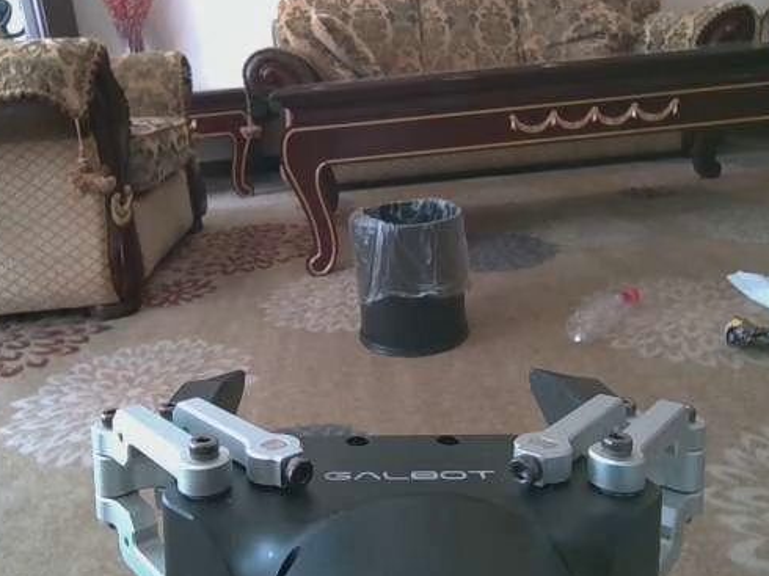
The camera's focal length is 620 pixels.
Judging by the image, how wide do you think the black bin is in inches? 8.4
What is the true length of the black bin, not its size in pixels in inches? 12.7
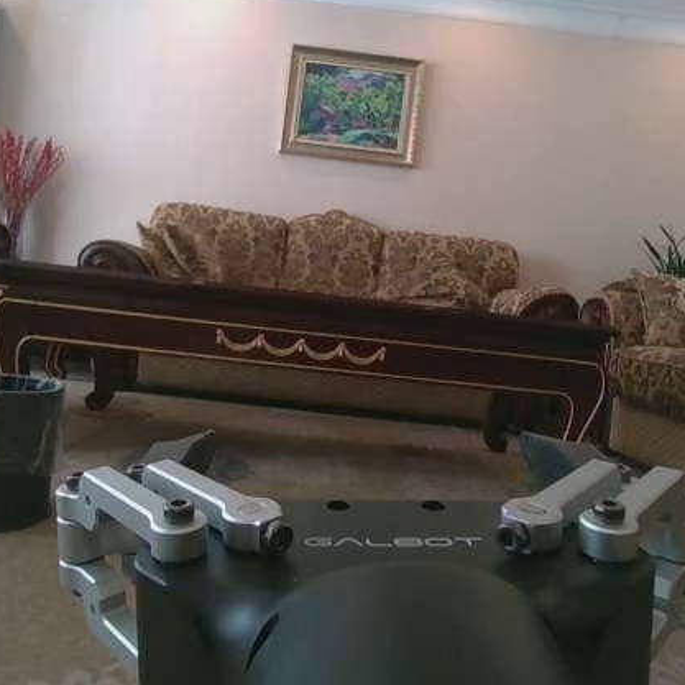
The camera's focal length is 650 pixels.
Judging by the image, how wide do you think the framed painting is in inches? 30.2
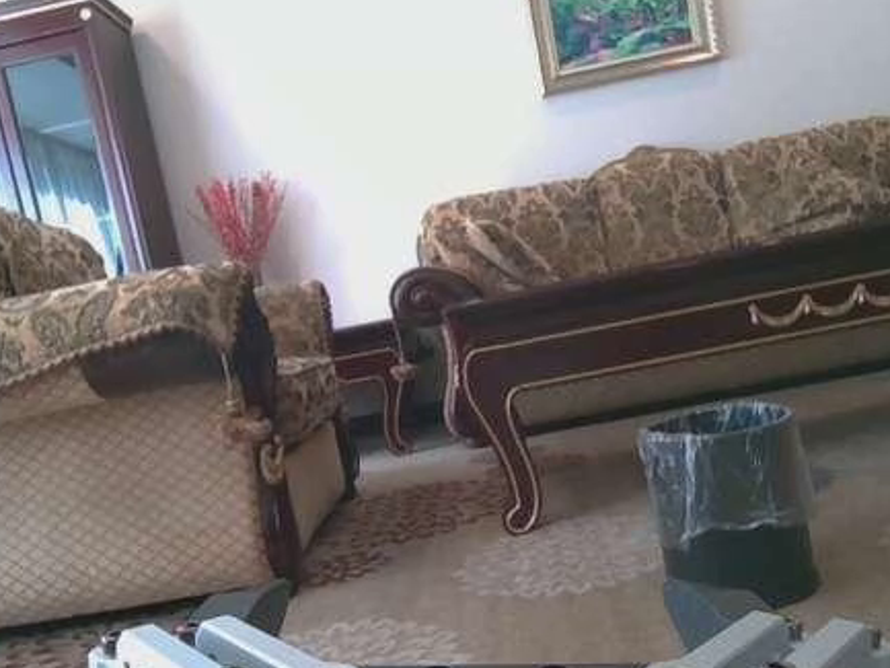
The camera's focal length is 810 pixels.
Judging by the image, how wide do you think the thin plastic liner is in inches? 8.3
